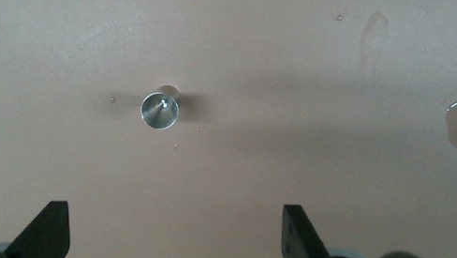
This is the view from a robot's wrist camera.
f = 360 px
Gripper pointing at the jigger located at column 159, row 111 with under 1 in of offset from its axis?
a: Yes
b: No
b
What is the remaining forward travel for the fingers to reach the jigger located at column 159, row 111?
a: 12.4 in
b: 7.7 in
a
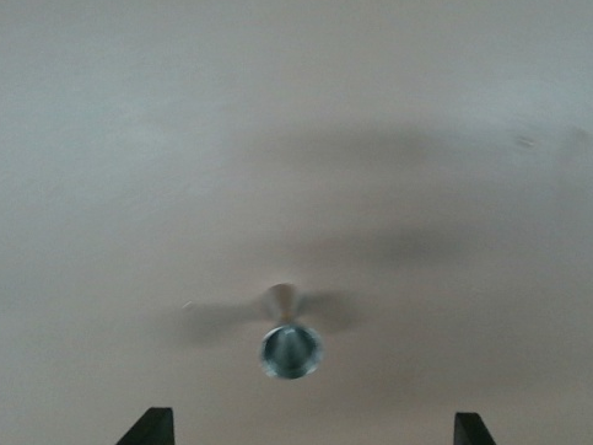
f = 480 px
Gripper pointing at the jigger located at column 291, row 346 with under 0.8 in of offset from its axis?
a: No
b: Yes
a
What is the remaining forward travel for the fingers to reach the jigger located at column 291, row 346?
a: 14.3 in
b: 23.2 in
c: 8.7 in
c
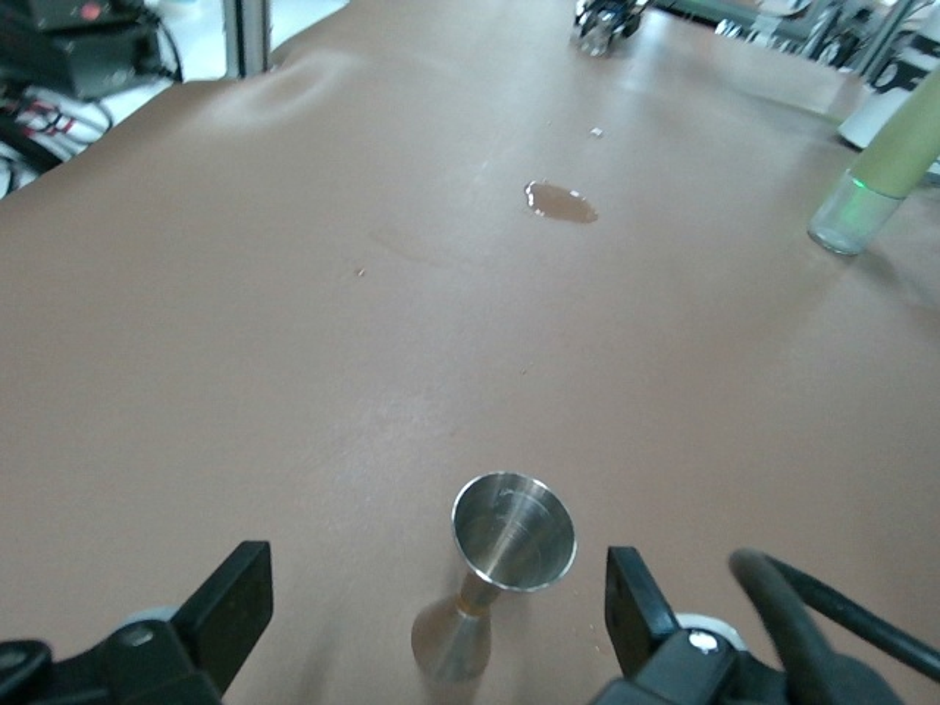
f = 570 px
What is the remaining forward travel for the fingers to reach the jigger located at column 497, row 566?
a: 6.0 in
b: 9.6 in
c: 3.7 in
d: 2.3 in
d
